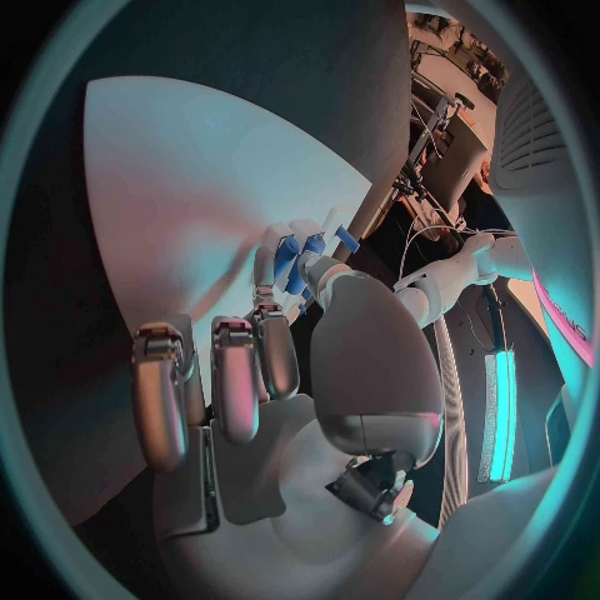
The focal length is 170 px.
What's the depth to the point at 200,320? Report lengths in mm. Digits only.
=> 124
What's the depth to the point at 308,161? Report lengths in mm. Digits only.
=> 112
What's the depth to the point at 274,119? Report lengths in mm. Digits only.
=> 68
